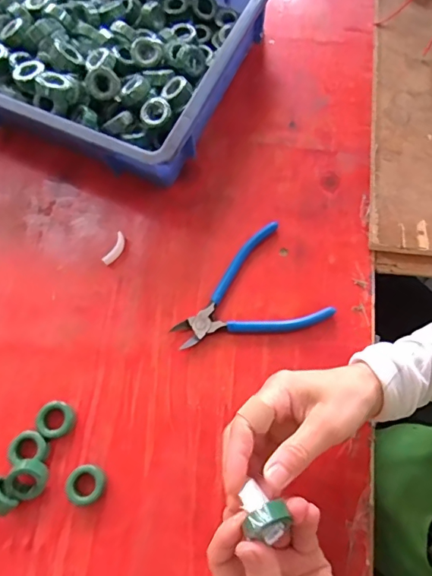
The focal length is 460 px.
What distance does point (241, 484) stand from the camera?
1.040 ft

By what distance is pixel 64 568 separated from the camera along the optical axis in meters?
0.407

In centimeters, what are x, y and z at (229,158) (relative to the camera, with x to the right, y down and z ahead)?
(1.7, -14.3, 50.8)

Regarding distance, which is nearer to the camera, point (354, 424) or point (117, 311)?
point (354, 424)

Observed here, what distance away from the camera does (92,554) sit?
0.408m

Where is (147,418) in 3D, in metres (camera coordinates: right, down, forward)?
(-0.059, 0.117, 0.436)

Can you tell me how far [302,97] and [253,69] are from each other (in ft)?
0.228

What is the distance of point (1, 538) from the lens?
419mm

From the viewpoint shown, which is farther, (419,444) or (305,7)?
(305,7)

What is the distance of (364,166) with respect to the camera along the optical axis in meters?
0.493

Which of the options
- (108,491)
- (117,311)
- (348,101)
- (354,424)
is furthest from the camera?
(348,101)

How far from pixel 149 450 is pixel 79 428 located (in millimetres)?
66

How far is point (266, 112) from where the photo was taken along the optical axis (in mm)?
523

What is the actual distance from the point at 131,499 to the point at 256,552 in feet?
0.539

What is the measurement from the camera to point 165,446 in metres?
0.429

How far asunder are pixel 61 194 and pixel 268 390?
12.49 inches

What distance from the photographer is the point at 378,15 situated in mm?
536

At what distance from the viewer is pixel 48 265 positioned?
1.601 feet

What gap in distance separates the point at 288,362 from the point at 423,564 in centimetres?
20.4

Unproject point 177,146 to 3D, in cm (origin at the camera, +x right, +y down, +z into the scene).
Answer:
(-3.3, -13.0, 42.8)

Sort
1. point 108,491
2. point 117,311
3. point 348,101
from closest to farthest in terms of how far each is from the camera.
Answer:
point 108,491, point 117,311, point 348,101

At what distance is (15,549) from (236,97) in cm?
48.8

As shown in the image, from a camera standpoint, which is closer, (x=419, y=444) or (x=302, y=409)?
(x=302, y=409)
